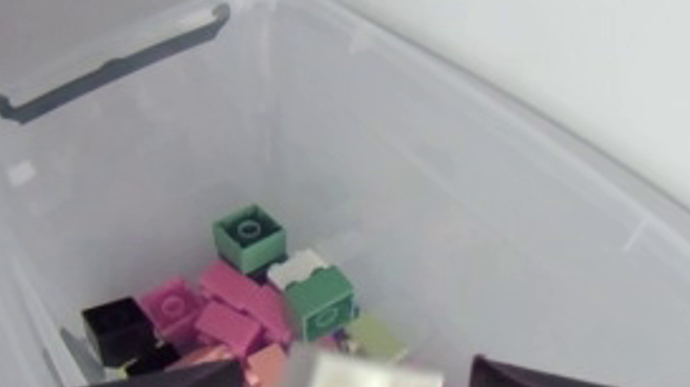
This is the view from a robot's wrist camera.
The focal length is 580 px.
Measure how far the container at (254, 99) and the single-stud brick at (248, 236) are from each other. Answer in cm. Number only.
8.0
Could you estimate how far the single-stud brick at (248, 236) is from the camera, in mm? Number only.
327
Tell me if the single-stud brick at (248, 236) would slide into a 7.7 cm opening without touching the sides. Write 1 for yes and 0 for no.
1
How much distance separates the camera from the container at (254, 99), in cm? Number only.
29.7
